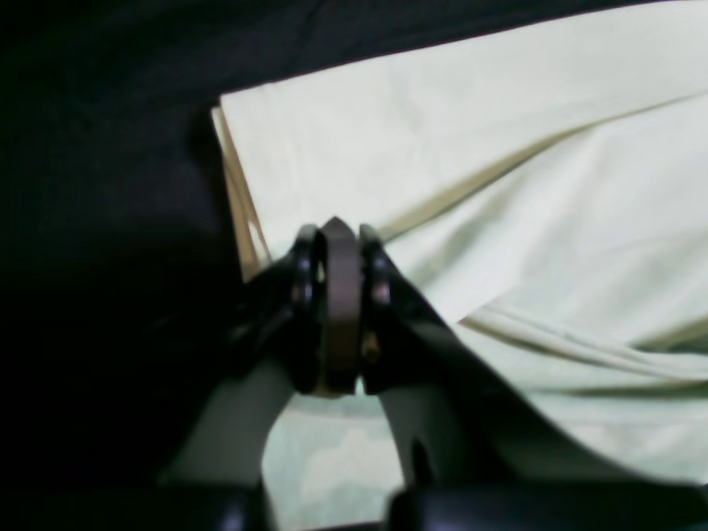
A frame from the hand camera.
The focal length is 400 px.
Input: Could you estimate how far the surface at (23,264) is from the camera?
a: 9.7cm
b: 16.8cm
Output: b
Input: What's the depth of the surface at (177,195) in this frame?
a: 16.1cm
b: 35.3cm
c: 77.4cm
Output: a
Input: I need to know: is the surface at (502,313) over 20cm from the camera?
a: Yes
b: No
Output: b
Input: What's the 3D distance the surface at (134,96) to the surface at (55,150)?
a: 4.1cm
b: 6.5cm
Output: a
